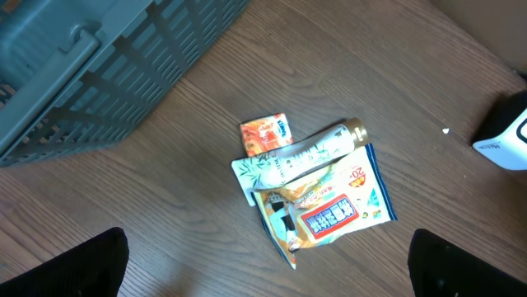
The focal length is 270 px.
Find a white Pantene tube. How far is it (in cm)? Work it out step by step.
Position in the image: (266, 170)
Edges: (240, 184), (362, 123)
Size in pixels = sqrt((362 - 240)**2 + (184 - 123)**2) = 136 px
Physical size ~ 21.2 cm
Distance from the camera = focal length * physical size / size in pixels = 270 * 21.2 / 136 = 42.1 cm
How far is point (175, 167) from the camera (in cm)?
43.1
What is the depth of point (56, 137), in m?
0.23
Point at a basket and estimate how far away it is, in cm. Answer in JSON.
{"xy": [97, 54], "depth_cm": 19.2}
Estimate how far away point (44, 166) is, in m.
0.41
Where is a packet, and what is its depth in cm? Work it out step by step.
Position in the image: (333, 202)
Edges: (267, 233), (384, 184)
Size in pixels = sqrt((384 - 267)**2 + (233 - 184)**2) = 127 px
Physical size ~ 20.3 cm
Distance from the camera = focal length * physical size / size in pixels = 270 * 20.3 / 127 = 43.2 cm
